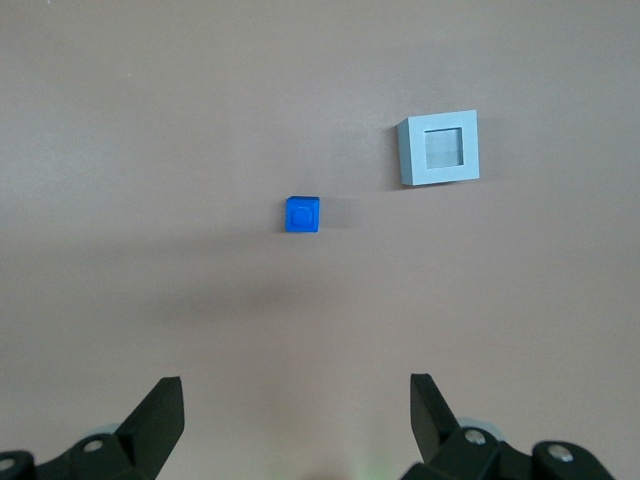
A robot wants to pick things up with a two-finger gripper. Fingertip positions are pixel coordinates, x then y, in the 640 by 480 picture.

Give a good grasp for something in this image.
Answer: [[280, 214], [326, 214]]

